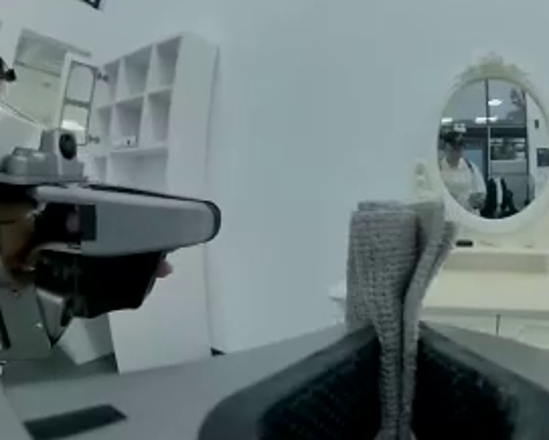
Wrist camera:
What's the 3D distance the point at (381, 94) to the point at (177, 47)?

116.7 cm.

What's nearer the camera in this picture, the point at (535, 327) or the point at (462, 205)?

The point at (535, 327).

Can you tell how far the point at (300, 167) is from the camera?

144.9 cm.

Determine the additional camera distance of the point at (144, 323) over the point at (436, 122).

53.9 cm.

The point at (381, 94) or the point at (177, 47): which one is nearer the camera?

The point at (381, 94).

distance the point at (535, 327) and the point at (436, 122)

84.0 cm.

